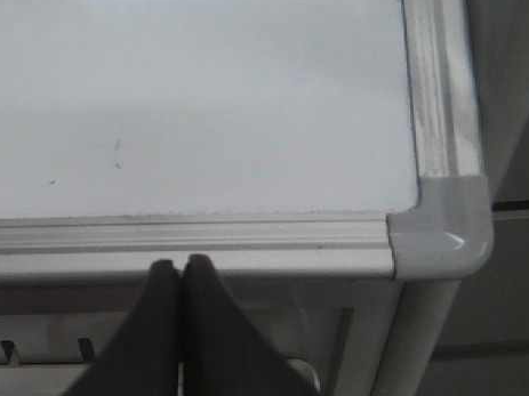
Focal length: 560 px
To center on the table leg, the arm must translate right.
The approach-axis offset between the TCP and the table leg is 12.2 cm.
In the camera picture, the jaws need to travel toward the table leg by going down.
